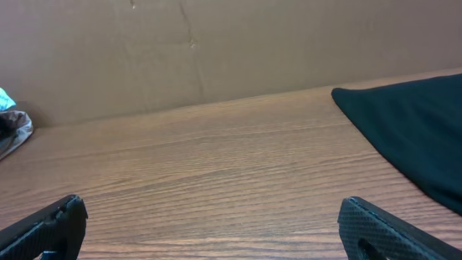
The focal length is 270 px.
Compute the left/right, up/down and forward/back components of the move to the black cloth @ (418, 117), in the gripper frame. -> right by 31.4 centimetres, down by 10.9 centimetres, forward by 30.1 centimetres
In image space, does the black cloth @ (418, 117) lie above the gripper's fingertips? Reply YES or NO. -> YES
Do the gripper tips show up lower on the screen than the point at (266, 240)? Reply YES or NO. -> NO
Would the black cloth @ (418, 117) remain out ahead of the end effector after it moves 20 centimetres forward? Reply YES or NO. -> YES
